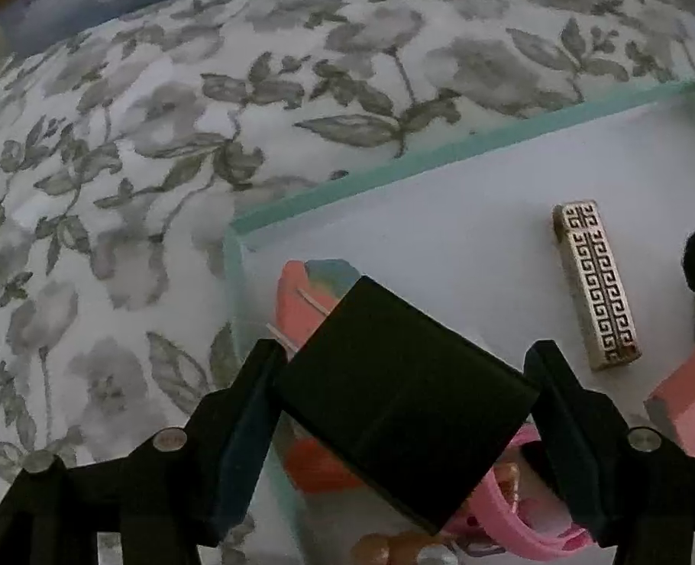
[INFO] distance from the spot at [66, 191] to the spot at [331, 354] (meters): 0.272
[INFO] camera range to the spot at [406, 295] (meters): 0.215
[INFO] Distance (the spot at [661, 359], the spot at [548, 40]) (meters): 0.218
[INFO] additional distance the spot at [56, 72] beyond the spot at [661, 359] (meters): 0.162
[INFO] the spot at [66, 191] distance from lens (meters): 0.281
